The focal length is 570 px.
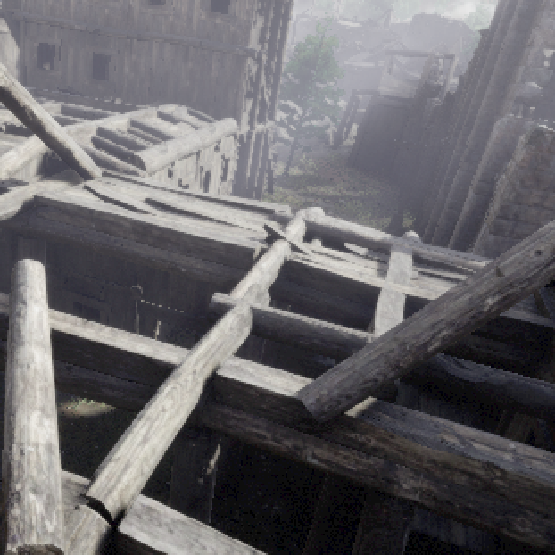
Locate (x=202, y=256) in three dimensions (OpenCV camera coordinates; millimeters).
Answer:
(-1354, -334, 10096)

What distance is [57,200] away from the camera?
10.4 m

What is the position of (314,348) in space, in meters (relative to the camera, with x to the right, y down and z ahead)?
(0.45, 0.97, 7.62)

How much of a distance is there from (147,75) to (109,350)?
1904 cm

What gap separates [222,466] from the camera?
1157 cm

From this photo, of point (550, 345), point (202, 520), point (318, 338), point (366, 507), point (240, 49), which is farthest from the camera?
point (240, 49)

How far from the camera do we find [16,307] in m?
5.95

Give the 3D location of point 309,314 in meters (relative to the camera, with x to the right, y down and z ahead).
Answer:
(0.64, 0.90, 12.95)

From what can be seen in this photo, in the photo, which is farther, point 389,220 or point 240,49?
point 389,220

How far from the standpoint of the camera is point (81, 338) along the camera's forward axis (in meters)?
6.30

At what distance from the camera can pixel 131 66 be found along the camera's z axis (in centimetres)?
2308

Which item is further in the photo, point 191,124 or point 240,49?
point 240,49

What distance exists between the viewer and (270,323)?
7666 millimetres

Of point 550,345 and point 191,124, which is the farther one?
point 191,124

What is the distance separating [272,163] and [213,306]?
25.0 meters

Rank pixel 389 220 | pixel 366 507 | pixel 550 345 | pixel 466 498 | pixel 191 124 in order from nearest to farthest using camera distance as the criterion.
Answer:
pixel 466 498 < pixel 366 507 < pixel 550 345 < pixel 191 124 < pixel 389 220

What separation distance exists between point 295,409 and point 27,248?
728 cm

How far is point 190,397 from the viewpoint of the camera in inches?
224

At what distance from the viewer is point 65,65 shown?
23481mm

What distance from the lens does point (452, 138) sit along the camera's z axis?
102 ft

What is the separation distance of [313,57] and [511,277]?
35.9 metres

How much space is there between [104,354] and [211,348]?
1245 mm

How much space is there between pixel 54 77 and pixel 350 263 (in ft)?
59.9
